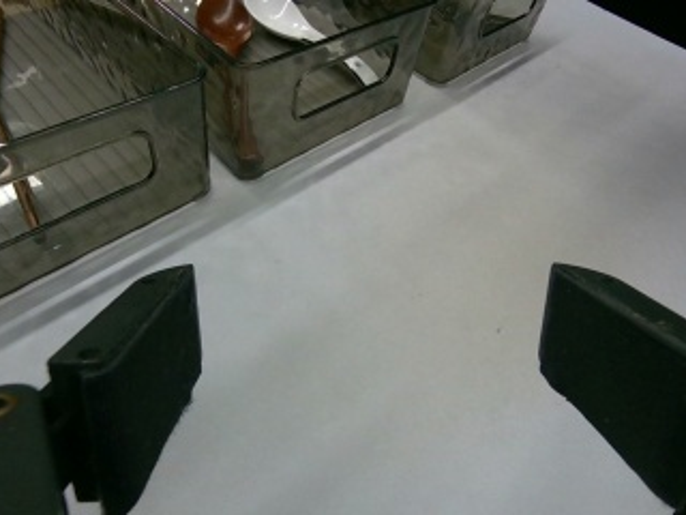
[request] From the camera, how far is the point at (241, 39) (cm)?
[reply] 33.7 cm.
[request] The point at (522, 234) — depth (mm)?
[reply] 287 mm.
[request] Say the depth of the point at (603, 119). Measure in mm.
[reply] 380 mm.
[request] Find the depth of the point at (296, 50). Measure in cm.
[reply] 23.1 cm.
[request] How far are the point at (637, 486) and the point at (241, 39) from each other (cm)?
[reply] 35.6 cm.
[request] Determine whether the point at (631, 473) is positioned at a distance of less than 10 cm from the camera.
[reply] No.
